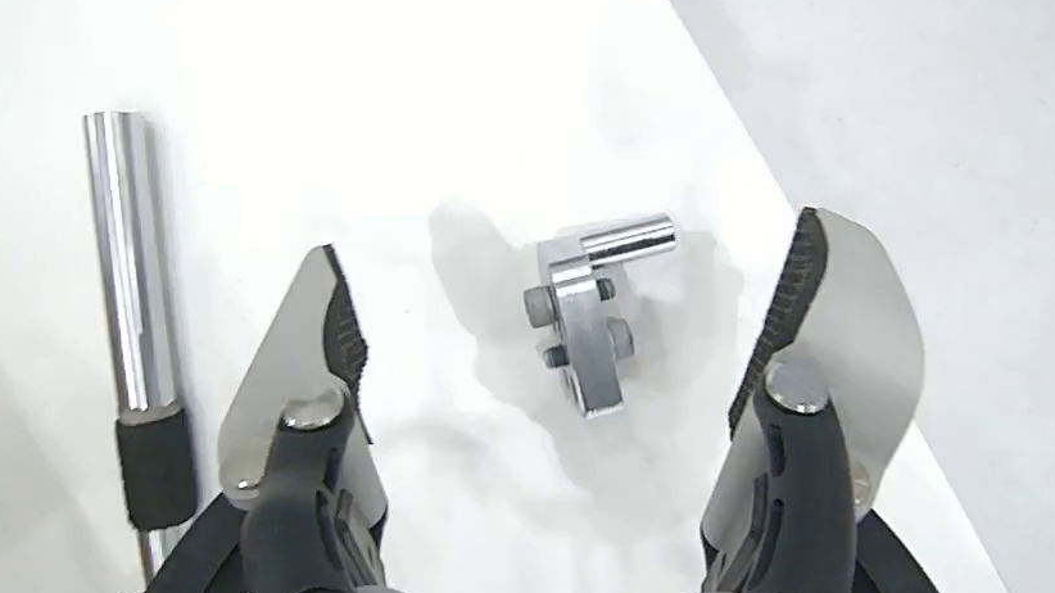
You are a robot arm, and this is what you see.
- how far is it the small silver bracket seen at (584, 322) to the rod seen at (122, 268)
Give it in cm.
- 13.3 centimetres
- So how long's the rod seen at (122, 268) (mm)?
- 121 millimetres
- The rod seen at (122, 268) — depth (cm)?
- 17.2 centimetres
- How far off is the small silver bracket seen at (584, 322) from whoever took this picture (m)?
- 0.141 metres
